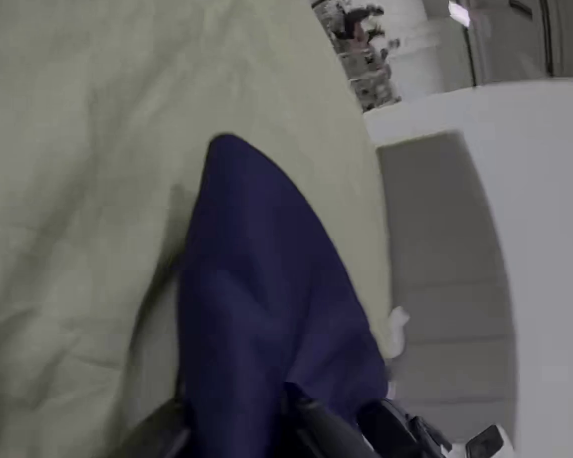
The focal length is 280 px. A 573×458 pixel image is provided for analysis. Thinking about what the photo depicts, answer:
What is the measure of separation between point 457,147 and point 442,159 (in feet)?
0.31

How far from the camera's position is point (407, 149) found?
1.06m

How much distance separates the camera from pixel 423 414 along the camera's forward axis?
0.58m

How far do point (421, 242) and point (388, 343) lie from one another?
0.35 meters

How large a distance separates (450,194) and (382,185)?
0.25m

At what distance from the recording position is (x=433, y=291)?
74.9 centimetres

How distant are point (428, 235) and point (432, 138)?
0.45 m

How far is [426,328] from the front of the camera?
2.312 feet

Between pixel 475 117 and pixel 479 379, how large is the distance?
1.18m

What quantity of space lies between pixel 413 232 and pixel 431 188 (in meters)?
0.19

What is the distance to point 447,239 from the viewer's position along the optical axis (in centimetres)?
80.7

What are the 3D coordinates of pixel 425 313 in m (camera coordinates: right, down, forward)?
(0.401, 0.226, 0.728)

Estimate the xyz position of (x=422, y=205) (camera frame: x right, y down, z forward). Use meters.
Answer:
(0.465, -0.090, 0.910)

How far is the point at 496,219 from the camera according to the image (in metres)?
0.83

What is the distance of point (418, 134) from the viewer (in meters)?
1.09

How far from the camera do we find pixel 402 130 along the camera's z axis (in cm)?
132.0

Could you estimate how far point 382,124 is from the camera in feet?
4.62

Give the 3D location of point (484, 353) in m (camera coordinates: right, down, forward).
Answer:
(0.547, 0.303, 0.598)
